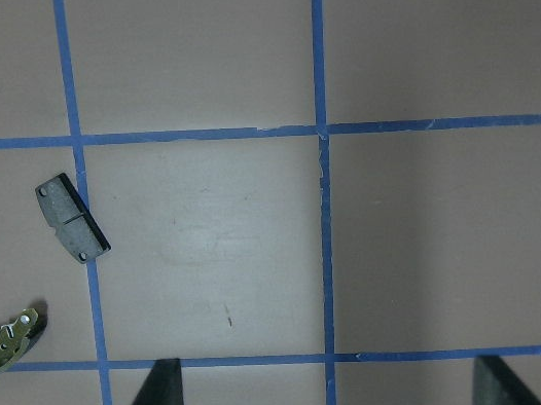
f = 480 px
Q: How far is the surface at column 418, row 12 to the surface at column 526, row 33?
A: 10.2 centimetres
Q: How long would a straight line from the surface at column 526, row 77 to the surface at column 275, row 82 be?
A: 23.4 centimetres
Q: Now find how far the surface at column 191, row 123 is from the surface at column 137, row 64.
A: 7.4 centimetres
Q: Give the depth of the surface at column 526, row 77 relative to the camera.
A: 43.5 centimetres
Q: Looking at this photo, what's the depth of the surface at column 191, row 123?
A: 46.0 centimetres
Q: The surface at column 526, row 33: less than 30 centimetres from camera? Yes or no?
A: No
